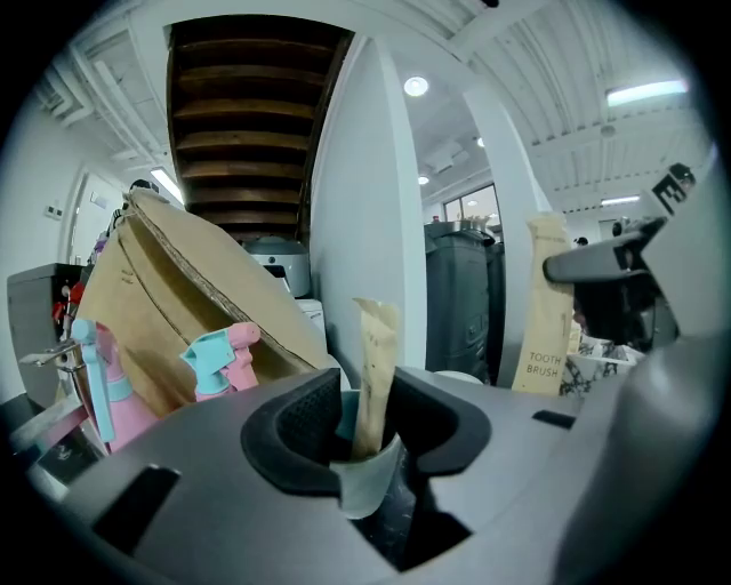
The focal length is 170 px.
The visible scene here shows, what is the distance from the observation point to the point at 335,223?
3.763ft

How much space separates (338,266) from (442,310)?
0.687 m

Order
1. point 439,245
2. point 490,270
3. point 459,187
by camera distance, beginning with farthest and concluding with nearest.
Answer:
point 459,187 > point 490,270 > point 439,245

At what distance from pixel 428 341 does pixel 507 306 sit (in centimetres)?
63.5

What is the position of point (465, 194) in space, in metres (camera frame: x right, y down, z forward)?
(3.768, -3.478, 5.430)

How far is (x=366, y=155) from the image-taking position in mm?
693

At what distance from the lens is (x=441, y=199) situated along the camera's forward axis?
6027 mm

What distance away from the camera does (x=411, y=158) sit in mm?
529

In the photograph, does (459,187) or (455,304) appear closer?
(455,304)

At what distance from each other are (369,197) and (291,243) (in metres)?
0.704

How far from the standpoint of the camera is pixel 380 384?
3.68 inches

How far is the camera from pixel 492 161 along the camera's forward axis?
0.844 m

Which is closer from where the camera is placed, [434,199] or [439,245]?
[439,245]

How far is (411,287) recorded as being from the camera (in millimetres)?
524

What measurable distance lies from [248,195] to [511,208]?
2154 mm

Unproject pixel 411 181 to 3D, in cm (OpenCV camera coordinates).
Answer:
(16.3, -36.8, 52.6)

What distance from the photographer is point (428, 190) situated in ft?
18.827
